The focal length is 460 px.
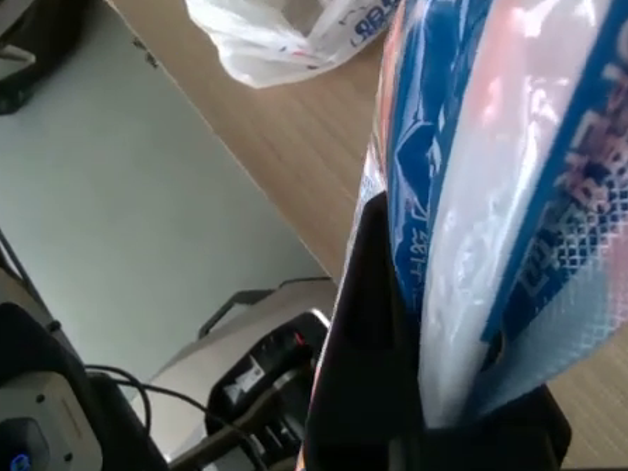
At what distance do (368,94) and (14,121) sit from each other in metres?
1.986

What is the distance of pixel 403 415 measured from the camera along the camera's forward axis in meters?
0.068

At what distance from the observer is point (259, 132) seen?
1.576 feet

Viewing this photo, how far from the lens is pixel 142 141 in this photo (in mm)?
1658

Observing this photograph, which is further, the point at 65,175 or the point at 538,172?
the point at 65,175

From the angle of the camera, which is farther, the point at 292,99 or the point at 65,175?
the point at 65,175

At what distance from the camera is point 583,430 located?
0.278m

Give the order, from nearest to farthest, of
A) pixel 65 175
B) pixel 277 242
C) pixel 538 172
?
1. pixel 538 172
2. pixel 277 242
3. pixel 65 175

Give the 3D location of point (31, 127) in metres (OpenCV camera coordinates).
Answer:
(-1.105, -0.427, 1.912)

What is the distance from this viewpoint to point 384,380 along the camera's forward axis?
72 mm

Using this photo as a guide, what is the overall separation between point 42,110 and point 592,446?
215.9 cm

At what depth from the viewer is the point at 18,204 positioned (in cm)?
180.3

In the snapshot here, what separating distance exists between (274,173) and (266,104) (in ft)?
0.266

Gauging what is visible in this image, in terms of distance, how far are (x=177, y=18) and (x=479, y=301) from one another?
1.989 ft

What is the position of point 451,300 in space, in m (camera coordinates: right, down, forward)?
(0.019, 0.009, 0.062)

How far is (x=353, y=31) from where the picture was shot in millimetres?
436

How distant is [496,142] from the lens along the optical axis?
5.4 centimetres

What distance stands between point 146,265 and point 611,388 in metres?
1.433

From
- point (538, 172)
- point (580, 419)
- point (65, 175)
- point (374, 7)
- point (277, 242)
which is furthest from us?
point (65, 175)

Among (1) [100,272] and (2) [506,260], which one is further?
(1) [100,272]

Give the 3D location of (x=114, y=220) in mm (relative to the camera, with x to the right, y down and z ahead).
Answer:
(-668, -53, 1620)

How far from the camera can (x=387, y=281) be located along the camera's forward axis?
85mm

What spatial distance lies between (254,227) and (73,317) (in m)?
0.696
